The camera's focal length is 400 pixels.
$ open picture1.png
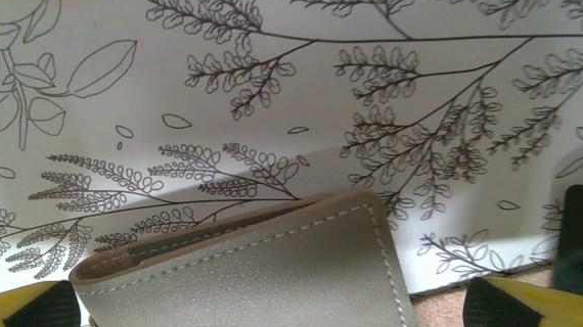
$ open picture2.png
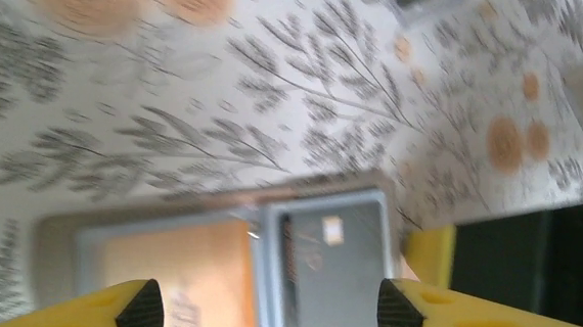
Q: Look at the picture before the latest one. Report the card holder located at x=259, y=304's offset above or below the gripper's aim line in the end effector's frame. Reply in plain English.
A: Jog 0.005 m down.
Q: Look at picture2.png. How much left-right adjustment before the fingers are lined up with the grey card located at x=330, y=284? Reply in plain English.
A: Roughly 0.028 m right for the grey card located at x=330, y=284.
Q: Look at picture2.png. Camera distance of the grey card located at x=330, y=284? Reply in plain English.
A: Maybe 0.176 m.
